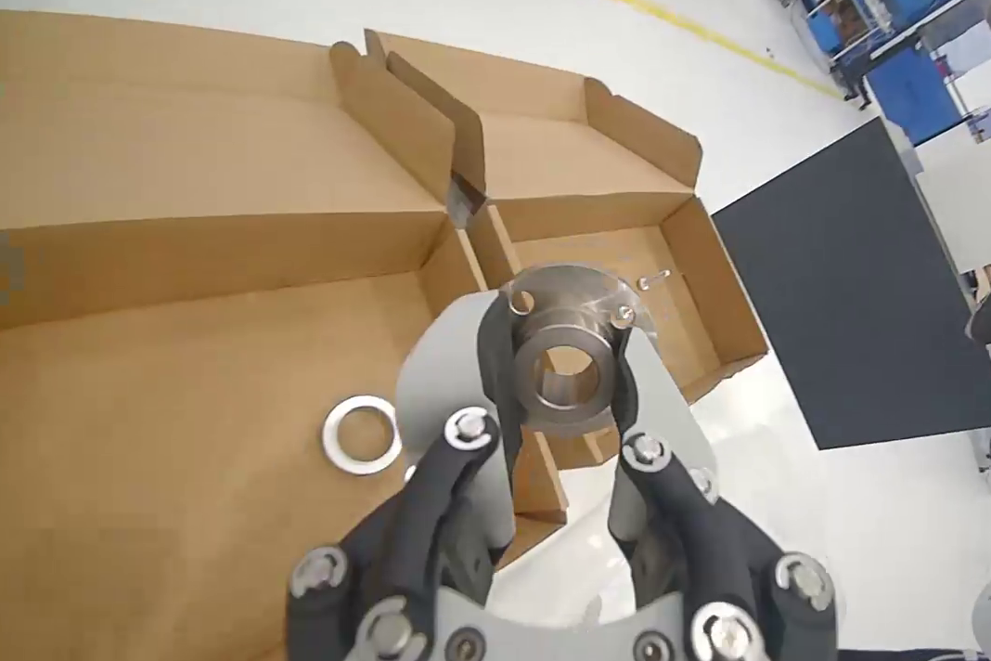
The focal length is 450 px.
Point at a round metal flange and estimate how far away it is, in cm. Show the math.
Pixel: (340, 459)
Opposite edges: (352, 396), (368, 473)
Size in the image = √((368 - 352)² + (473 - 396)²) = 79 px
Real size ≈ 4.9 cm
Distance from the camera = focal length × real size / size in the image = 450 × 4.9 / 79 = 27.9 cm
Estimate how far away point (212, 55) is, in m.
0.345
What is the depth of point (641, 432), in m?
0.094
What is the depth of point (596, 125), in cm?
62.0
